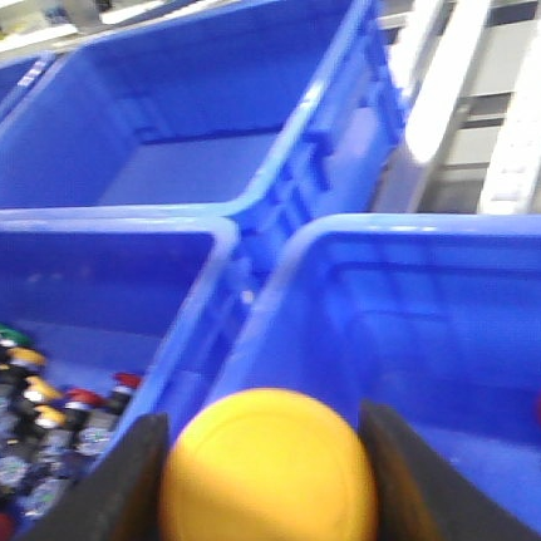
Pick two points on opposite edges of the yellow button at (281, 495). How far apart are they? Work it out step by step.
Real span ≈ 3.5 cm
Edges: (161, 495), (375, 495)
Span in pixels = 375 - 161 = 214 px
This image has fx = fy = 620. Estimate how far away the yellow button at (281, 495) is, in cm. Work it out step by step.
Depth = focal length × real span / span in pixels = 620 × 3.5 / 214 = 10.1 cm
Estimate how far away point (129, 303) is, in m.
0.58
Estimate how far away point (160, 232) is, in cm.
45.8
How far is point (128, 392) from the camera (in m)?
0.56
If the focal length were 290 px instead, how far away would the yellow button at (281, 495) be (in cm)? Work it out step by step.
Depth = focal length × real span / span in pixels = 290 × 3.5 / 214 = 4.7 cm
